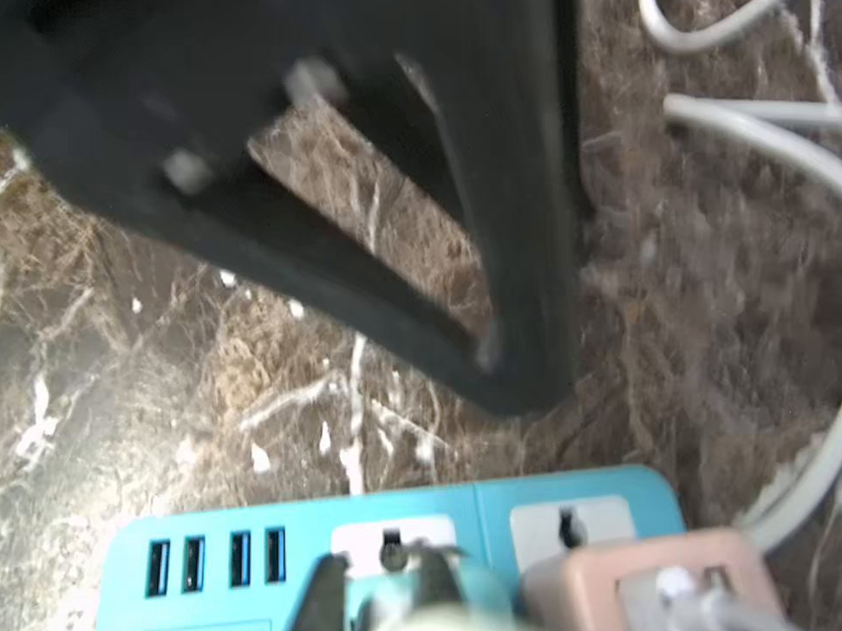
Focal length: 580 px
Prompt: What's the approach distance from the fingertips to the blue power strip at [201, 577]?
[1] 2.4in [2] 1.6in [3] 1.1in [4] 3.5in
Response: 2

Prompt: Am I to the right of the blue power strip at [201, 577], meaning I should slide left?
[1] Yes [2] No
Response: 1

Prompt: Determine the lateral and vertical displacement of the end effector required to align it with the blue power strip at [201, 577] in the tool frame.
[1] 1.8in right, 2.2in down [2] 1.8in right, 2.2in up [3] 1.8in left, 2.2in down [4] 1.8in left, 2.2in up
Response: 3

